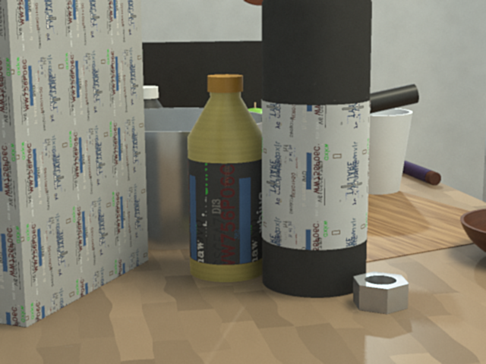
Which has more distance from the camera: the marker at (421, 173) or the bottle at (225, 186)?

the marker

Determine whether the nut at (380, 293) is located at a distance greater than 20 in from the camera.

yep

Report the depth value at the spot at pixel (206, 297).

27.8 in

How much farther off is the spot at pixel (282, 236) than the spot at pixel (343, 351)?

4.2 in

